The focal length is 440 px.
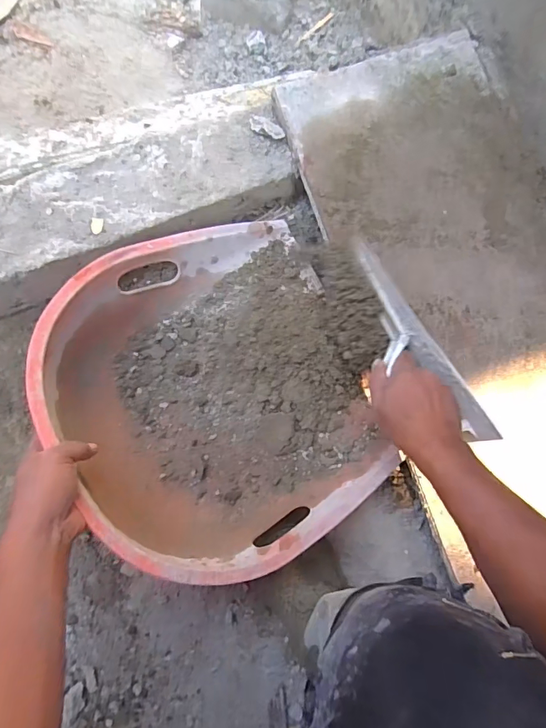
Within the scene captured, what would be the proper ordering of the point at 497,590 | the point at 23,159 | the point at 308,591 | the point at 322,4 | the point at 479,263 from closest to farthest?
the point at 497,590
the point at 308,591
the point at 479,263
the point at 23,159
the point at 322,4

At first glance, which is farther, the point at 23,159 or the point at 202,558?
the point at 23,159

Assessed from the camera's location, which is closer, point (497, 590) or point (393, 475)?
point (497, 590)

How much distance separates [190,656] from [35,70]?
1.123m

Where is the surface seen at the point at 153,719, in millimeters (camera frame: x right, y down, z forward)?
(-165, 492, 615)

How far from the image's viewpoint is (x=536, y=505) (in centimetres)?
63.4

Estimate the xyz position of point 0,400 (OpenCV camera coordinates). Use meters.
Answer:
(-0.390, 0.052, 0.637)

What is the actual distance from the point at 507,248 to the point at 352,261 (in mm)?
232

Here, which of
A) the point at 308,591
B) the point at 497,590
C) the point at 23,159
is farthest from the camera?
the point at 23,159

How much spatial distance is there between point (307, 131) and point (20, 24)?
0.800 metres

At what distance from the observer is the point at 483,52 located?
2.139 ft

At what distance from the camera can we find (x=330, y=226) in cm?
61.6

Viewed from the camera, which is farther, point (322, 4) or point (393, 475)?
point (322, 4)

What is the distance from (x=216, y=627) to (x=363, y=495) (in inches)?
11.64

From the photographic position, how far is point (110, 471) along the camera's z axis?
56.6 cm

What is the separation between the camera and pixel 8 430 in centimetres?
63.7

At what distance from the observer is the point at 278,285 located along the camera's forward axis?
647 mm

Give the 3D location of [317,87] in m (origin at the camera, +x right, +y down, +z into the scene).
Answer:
(0.062, -0.391, 0.629)

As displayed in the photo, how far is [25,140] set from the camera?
2.505ft

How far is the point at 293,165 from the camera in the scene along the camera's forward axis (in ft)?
2.085

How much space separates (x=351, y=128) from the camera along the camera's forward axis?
628mm

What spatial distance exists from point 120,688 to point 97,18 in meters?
1.280

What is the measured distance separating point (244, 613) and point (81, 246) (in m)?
0.562
